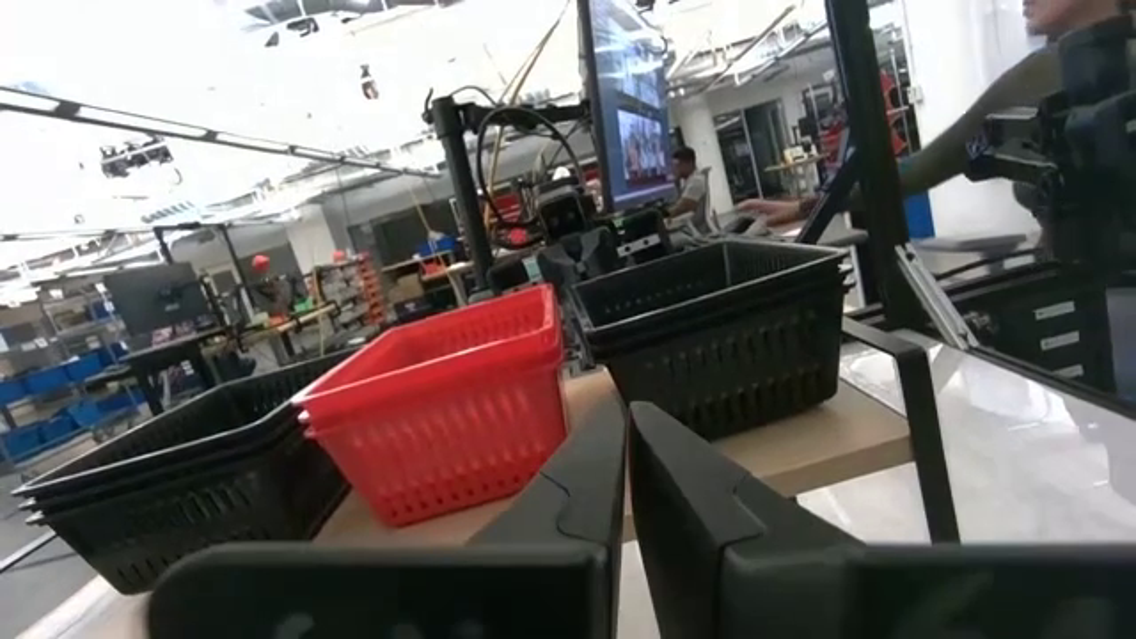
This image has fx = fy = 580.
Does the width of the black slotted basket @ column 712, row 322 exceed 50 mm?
Yes.
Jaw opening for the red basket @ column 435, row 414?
111 mm.
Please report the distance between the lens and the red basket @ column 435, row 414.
263 mm.
